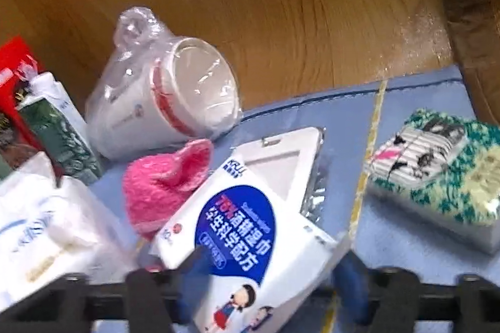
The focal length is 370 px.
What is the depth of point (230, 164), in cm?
21.0
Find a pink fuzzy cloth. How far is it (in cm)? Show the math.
Location: (157, 183)
Edges: (127, 214), (198, 140)
Size in pixels = sqrt((198 - 127)^2 + (214 - 140)^2) = 103 px
True size ≈ 6.5 cm
Distance from the camera = focal length * true size / size in pixels = 370 * 6.5 / 103 = 23.3 cm
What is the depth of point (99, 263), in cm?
21.5
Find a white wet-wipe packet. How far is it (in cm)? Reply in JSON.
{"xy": [270, 257], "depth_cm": 15.6}
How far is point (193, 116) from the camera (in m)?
0.311
